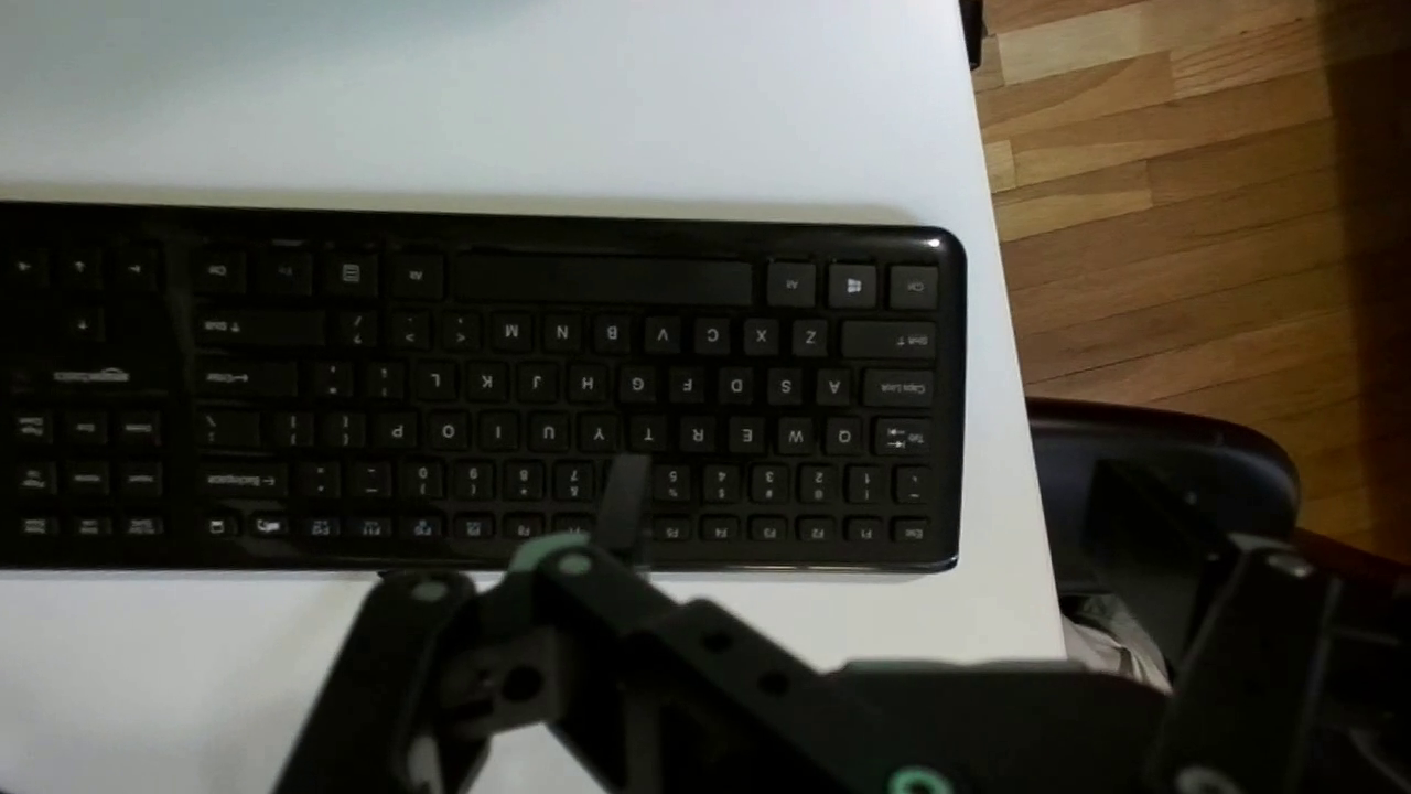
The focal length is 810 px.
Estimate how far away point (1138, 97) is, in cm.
101.3
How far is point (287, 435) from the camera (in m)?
0.31
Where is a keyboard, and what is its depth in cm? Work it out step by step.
Pixel: (331, 389)
Edge pixels: (479, 568), (483, 215)
Span in the image = sqrt((483 - 479)^2 + (568 - 215)^2) = 353 px
True span: about 13.6 cm
Depth = focal length * true span / span in the image = 810 * 13.6 / 353 = 31.2 cm
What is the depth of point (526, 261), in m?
0.30
